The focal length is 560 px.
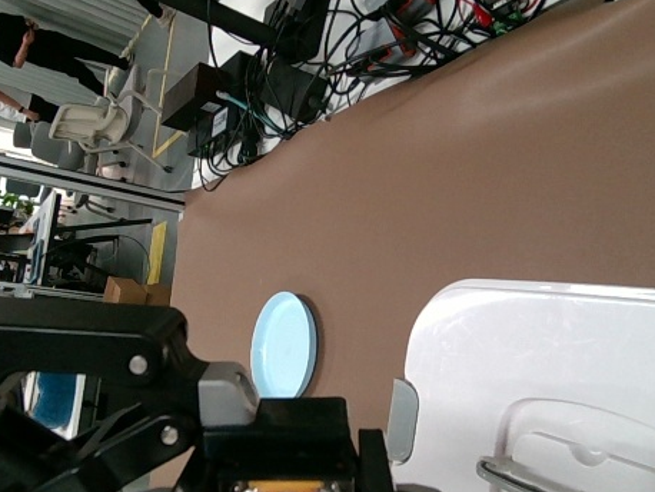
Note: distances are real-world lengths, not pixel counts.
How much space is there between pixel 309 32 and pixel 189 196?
0.581 m

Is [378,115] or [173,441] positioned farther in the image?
[378,115]

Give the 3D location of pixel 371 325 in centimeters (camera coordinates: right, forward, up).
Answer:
(5.8, 73.6, -10.6)

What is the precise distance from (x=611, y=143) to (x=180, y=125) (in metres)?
1.049

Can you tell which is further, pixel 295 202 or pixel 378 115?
pixel 295 202

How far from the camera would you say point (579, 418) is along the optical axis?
12.74 inches

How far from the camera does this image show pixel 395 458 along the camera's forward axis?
43.3 cm

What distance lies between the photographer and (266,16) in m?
1.125

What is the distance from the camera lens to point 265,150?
3.589 feet

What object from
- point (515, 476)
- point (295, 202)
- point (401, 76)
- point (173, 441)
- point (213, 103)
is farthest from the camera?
point (213, 103)

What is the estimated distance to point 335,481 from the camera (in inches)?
5.51

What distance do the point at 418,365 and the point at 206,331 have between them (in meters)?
0.833

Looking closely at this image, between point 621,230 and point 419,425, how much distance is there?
245 mm

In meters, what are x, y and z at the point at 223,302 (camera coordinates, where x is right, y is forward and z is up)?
(-0.213, 1.138, -0.117)

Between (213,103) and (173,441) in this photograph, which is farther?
(213,103)

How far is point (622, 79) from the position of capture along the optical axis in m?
0.500

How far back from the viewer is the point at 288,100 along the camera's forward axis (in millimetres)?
1009

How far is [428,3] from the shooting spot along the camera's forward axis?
0.747 meters

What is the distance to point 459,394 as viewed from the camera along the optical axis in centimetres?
39.7

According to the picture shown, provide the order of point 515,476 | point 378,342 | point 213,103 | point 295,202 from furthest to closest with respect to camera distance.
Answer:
1. point 213,103
2. point 295,202
3. point 378,342
4. point 515,476

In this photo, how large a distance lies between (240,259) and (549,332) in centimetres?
82.1

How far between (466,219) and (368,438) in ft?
1.662

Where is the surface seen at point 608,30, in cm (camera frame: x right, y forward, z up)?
(26.1, 51.4, 20.0)
